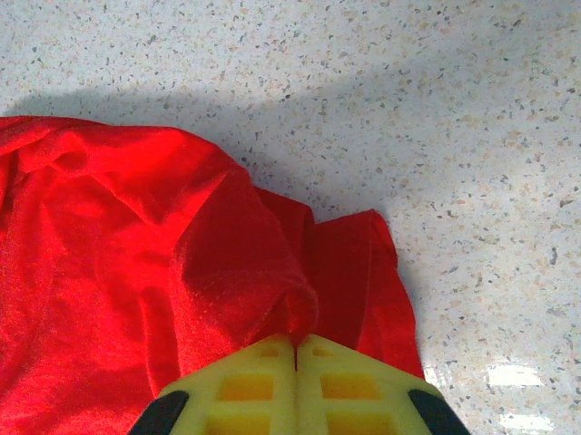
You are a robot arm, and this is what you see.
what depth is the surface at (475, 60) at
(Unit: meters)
Somewhere near 0.163m.
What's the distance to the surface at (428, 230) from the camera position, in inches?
Its depth is about 6.9in.
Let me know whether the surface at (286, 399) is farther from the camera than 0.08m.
No
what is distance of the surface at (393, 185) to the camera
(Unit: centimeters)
The surface at (393, 185) sits about 17.9cm away.
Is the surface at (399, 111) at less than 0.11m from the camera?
No
